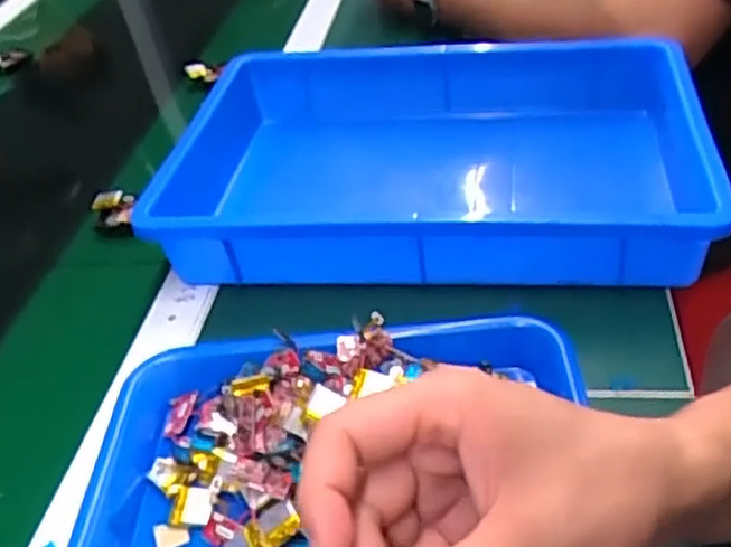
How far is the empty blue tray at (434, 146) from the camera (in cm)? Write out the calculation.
Edge pixels: (139, 197), (730, 197)
Real size ~ 44.8 cm
Apparent size = 730 - 139 = 591 px
Focal length ~ 750 px
Distance from the camera = focal length * real size / apparent size = 750 * 44.8 / 591 = 56.9 cm
